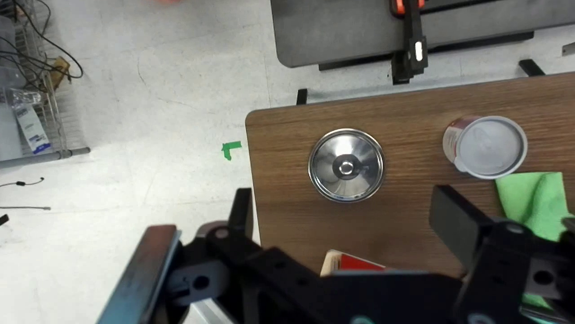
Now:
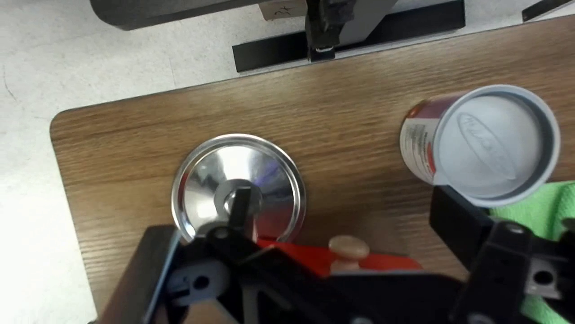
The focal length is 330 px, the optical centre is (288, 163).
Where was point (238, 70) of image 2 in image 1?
[319, 68]
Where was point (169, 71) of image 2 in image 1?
[261, 66]
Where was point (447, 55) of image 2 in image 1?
[479, 92]
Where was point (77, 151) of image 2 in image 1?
[258, 132]
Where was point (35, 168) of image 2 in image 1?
[153, 137]
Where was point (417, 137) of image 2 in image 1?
[451, 138]
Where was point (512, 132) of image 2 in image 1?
[501, 141]
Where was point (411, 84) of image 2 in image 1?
[455, 108]
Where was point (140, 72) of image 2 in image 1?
[238, 66]
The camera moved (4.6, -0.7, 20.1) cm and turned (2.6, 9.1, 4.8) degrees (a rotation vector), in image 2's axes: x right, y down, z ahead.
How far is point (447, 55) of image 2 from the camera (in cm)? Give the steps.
In image 1: (479, 92)
Lens distortion: small
Without the rotation = (479, 92) rotated by (-2.6, -9.1, -4.8) degrees = (408, 100)
Shift in y = 100 − 55 = 45 px
Pixels from centre = 100 − 163 = -63 px
Depth = (focal length × move down − pixels from centre × move ahead) ÷ shift = (330 × (-0.7) − (-63) × 20.1) ÷ 45 = (-231 − (-1266.3)) ÷ 45 = 1035.3 ÷ 45 = 23.0 cm
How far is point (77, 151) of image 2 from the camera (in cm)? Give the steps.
In image 1: (258, 132)
Lens distortion: small
Without the rotation = (258, 132) rotated by (-2.6, -9.1, -4.8) degrees = (202, 151)
Shift in x = 202 − 77 = 125 px
Pixels from centre = 202 − 288 = -86 px
Depth = (focal length × move right − pixels from centre × move ahead) ÷ shift = (330 × 4.6 − (-86) × 20.1) ÷ 125 = (1518 − (-1728.6)) ÷ 125 = 3246.6 ÷ 125 = 26.0 cm
